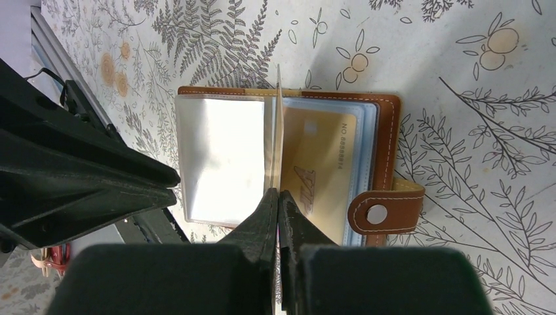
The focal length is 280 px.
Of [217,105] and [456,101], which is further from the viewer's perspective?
[217,105]

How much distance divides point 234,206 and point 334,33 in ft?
0.430

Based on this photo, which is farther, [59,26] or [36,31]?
[36,31]

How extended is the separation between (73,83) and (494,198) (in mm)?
513

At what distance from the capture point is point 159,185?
164 millimetres

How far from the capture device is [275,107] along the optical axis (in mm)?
178

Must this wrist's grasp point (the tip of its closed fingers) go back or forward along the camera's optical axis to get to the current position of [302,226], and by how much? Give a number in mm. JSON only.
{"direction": "back", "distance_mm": 56}

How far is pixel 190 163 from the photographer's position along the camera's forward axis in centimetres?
20.0

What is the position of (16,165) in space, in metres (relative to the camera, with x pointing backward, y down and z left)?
(-0.127, 0.002, 0.119)

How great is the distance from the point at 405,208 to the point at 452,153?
0.034m

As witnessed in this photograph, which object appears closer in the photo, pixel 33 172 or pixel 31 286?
pixel 33 172

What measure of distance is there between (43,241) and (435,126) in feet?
0.716

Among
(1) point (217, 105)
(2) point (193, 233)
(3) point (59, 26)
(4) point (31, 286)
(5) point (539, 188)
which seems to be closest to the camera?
(5) point (539, 188)

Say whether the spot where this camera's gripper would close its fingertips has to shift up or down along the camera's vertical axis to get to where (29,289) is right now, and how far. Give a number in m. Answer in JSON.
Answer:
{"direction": "down", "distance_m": 0.761}

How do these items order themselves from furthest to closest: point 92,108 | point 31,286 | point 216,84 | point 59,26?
point 31,286 > point 59,26 > point 92,108 > point 216,84

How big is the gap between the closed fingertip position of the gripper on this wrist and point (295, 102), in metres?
0.057

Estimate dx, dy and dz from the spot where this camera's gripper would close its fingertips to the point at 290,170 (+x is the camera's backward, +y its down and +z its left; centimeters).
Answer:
(-2.6, -1.2, -0.7)

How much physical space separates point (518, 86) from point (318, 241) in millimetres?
105

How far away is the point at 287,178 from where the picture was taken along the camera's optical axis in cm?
17.7

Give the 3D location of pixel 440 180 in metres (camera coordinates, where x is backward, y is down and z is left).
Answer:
(-0.136, 0.010, -0.077)

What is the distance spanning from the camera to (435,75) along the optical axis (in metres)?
0.130

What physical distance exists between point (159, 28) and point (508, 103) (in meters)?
0.272

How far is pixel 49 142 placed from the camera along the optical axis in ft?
0.500

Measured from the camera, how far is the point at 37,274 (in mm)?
1767

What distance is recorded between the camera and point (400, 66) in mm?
139

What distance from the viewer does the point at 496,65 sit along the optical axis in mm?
116

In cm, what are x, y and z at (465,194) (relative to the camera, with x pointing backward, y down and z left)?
(-13.1, 1.6, -8.6)
